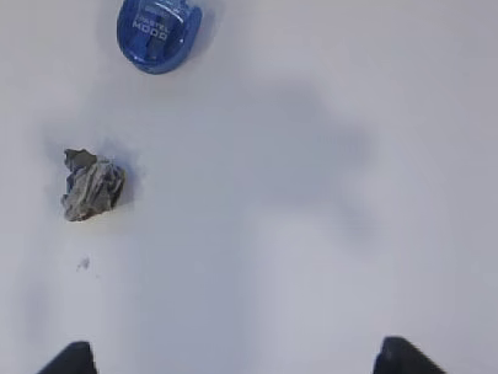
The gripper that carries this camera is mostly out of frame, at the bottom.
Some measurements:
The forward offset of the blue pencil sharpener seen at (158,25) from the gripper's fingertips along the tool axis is 20.6 cm.
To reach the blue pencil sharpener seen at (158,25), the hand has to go left.
